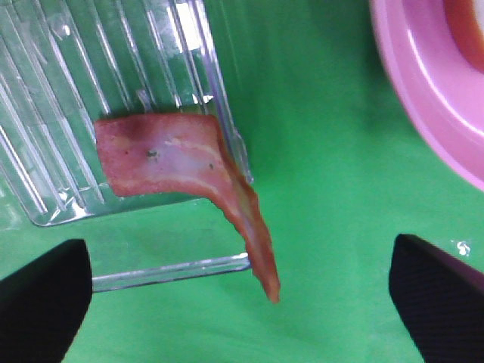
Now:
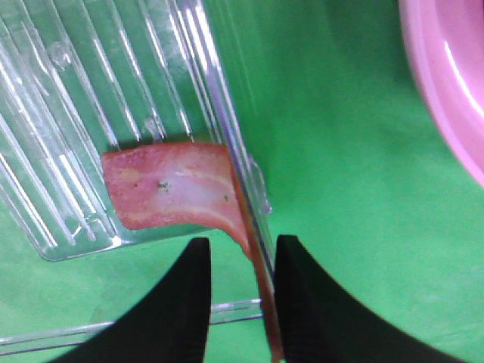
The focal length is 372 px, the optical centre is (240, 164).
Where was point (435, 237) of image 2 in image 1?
[401, 210]
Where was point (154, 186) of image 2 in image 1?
[144, 154]
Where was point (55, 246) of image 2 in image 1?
[45, 212]
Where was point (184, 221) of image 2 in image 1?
[171, 189]
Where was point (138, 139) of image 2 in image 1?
[129, 109]
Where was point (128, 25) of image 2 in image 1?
[125, 0]
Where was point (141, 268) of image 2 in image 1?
[128, 236]
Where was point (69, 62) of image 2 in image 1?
[68, 33]
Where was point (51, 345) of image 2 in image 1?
hidden
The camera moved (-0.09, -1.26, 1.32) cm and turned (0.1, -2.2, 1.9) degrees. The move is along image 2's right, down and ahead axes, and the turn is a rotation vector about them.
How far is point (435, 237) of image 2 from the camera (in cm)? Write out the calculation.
In image 1: (401, 210)
Lens distortion: small
Without the rotation = (401, 210) rotated by (-0.1, 2.2, -1.9) degrees = (420, 206)
Disparity in y = 206 - 237 = -31 px
Pixels from centre = 206 - 164 = 42 px
Depth = (focal length * move down - pixels from centre * move ahead) / disparity = (372 * (-1.26) - 42 * 1.32) / (-31) = (-468.72 - 55.44) / (-31) = -524.16 / (-31) = 16.9 cm
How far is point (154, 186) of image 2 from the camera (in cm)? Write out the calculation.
In image 1: (144, 154)
Lens distortion: small
Without the rotation = (144, 154) rotated by (-0.1, 2.2, -1.9) degrees = (159, 158)
Disparity in y = 158 - 186 = -28 px
Pixels from centre = 158 - 164 = -6 px
Depth = (focal length * move down - pixels from centre * move ahead) / disparity = (372 * (-1.26) - (-6) * 1.32) / (-28) = (-468.72 - (-7.92)) / (-28) = -460.8 / (-28) = 16.5 cm
